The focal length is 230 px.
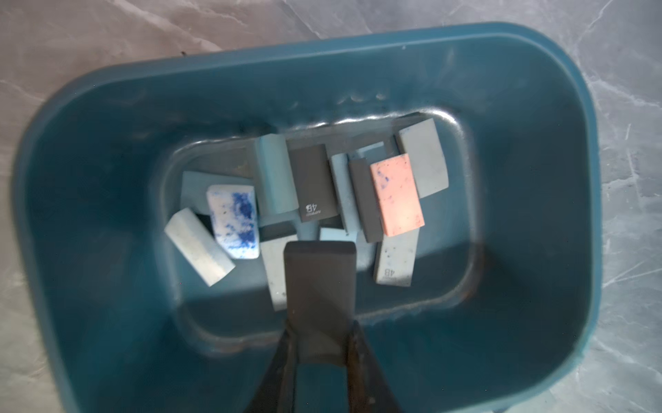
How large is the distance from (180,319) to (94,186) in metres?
0.091

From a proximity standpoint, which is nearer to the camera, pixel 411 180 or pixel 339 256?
pixel 339 256

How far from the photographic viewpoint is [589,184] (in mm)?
106

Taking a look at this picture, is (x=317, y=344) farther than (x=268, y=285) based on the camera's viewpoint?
No

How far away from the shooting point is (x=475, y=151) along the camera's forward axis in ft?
0.520

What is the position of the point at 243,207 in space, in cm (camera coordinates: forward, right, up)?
(13.0, -4.5, -0.2)

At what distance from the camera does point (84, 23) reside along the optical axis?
0.465 feet

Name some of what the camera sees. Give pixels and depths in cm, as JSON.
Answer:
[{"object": "box floor", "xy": [447, 286], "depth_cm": 17.0}, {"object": "dark grey eraser", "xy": [319, 282], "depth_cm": 7.8}]

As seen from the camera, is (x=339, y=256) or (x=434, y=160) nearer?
(x=339, y=256)

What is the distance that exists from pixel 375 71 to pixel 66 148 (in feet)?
0.448

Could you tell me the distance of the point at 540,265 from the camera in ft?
0.433

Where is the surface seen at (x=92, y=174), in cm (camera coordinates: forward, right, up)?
(10.9, -10.9, 1.3)

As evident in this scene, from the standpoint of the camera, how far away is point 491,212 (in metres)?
0.159

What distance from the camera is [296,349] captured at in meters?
0.082

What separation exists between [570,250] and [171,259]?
226mm

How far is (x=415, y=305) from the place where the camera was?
16.9cm

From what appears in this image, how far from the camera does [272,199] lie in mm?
139

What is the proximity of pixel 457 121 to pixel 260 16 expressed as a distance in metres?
0.145
